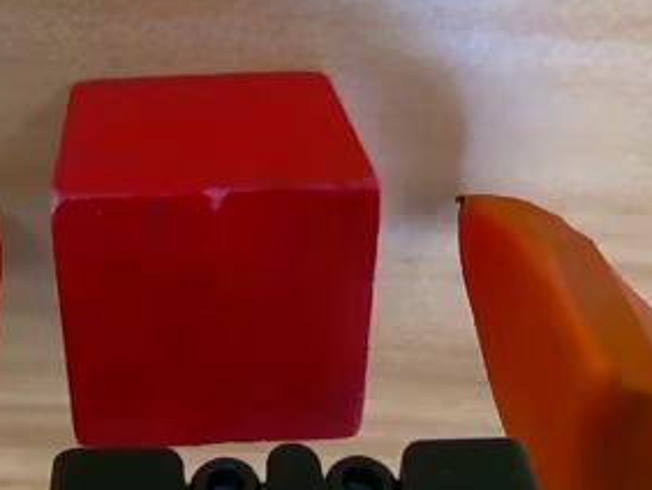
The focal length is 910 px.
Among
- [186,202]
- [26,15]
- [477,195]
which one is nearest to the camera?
[186,202]

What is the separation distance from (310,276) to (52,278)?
64 mm

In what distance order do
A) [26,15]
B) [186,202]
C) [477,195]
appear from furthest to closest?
[477,195]
[26,15]
[186,202]

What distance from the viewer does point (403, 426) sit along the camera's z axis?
0.185m

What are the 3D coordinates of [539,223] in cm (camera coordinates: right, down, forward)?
(2.9, -0.3, 13.4)

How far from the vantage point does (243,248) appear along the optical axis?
0.352ft

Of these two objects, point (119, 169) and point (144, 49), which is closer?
point (119, 169)

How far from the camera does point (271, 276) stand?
110 mm

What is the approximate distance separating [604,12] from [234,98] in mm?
61

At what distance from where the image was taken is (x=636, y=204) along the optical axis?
0.551 feet

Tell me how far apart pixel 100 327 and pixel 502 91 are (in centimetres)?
7.8

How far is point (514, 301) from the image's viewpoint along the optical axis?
0.428ft

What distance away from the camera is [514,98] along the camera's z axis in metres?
0.153

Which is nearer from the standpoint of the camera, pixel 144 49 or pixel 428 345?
pixel 144 49

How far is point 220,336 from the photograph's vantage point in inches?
4.43

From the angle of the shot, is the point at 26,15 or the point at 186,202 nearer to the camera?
the point at 186,202

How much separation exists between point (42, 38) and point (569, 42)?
8.3 cm

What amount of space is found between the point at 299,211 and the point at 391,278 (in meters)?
0.063

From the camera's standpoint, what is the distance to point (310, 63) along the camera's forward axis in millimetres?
144

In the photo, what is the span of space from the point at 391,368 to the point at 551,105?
0.057 metres

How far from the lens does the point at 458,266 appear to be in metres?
0.168

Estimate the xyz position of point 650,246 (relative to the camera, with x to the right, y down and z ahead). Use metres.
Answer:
(0.057, 0.000, 0.173)

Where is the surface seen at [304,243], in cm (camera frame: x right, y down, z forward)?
(-0.3, 0.0, 10.8)
